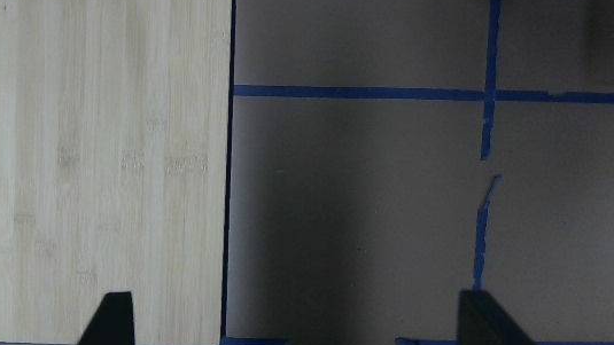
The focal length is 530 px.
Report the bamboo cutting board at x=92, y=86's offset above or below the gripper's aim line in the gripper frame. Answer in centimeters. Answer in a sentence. The TCP, moving up or down in the gripper's frame to center on the bamboo cutting board at x=92, y=86, needs to go 5 cm up.
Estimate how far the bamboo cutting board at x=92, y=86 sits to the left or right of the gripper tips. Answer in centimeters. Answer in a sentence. To be in line with the bamboo cutting board at x=92, y=86, the fingertips should slide 15 cm to the left.
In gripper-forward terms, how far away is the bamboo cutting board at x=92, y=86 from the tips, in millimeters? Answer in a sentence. Moving straight along its axis, the tool tip reaches the level of the bamboo cutting board at x=92, y=86 after 311 mm.
